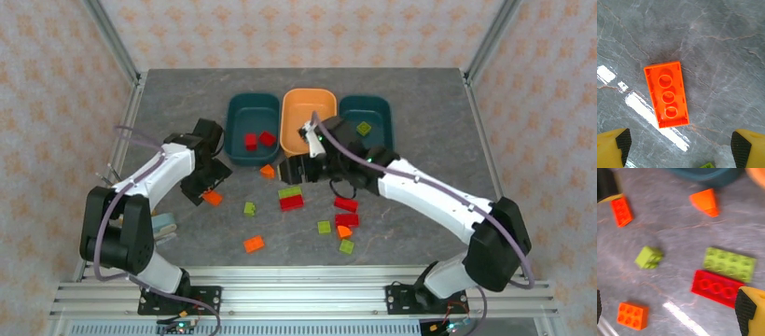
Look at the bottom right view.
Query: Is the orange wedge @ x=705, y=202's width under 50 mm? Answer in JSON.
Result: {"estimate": true}
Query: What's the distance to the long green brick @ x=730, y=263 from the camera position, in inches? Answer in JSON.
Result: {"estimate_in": 9.8}
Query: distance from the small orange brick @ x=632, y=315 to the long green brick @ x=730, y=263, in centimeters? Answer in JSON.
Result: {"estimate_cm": 17.6}
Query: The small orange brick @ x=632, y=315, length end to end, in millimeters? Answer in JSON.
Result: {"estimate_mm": 52}
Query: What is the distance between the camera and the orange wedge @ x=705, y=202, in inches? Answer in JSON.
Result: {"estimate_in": 10.4}
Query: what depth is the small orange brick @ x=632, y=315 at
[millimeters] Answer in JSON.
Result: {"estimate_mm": 301}
